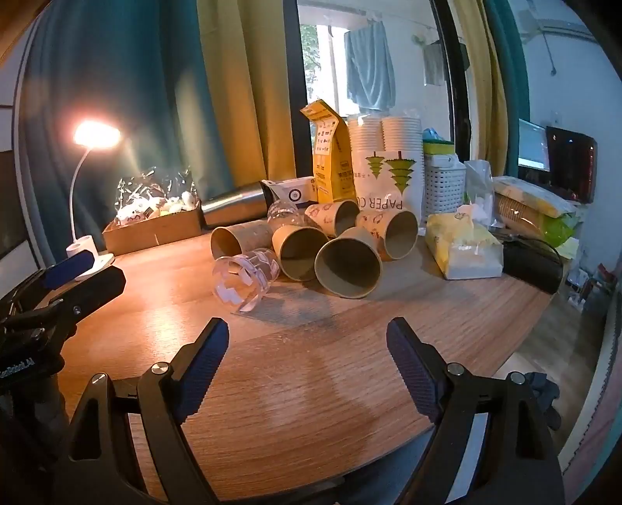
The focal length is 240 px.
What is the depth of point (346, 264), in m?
0.30
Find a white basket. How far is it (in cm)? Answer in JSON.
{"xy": [446, 176], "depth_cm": 37.5}
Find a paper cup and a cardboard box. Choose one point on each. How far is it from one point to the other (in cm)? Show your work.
Paper cup: at (296, 244), depth ≈ 30.7 cm
Cardboard box: at (333, 174), depth ≈ 47.5 cm
Difference across the image ≈ 16.8 cm
Depth difference = 47.5 - 30.7 = 16.8 cm
Total distance = √(difference across the image² + depth difference²) = √(16.8² + 16.8²) = 23.8 cm
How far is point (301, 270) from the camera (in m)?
0.32
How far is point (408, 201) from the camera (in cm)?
39.0
